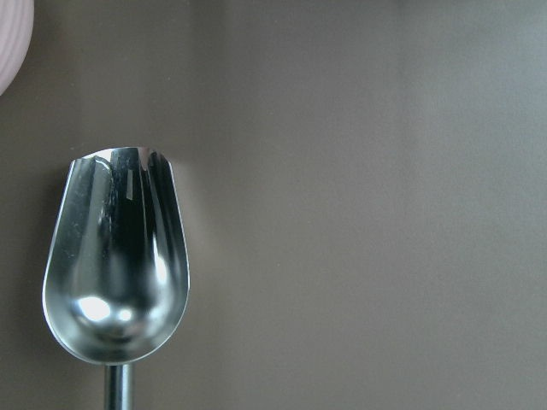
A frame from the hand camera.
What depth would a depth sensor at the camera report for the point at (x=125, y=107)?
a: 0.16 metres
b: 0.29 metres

b: 0.29 metres

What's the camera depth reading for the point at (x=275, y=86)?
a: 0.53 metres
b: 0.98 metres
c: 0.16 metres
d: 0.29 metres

d: 0.29 metres

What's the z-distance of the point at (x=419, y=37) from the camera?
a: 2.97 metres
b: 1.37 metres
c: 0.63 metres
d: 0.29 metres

d: 0.29 metres

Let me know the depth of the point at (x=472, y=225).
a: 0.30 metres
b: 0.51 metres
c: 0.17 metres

a: 0.30 metres

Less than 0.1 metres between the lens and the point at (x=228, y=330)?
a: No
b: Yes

a: No

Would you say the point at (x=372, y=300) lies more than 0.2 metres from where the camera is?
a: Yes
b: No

a: Yes

